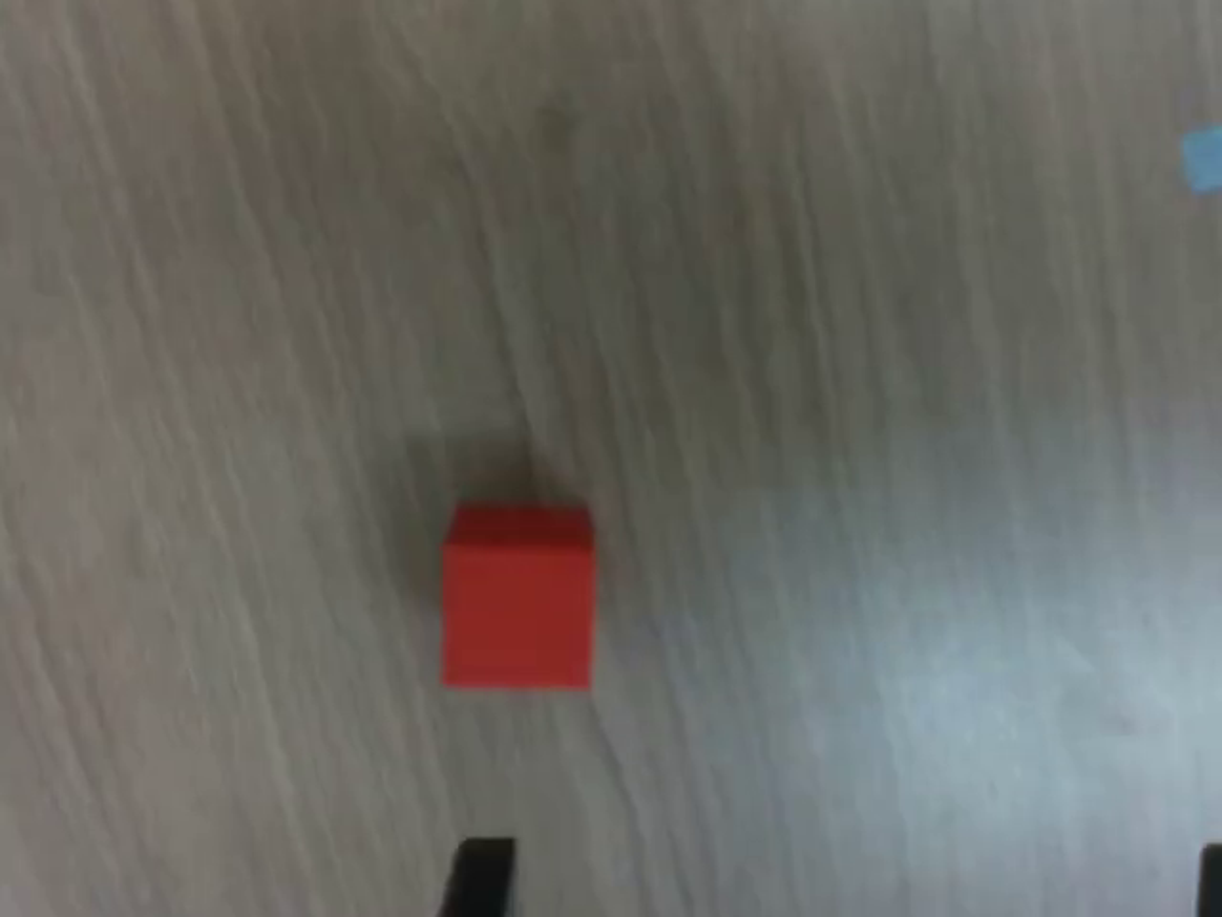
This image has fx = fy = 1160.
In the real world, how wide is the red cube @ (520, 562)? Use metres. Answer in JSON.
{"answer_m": 0.025}
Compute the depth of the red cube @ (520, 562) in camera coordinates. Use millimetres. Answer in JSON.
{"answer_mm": 195}
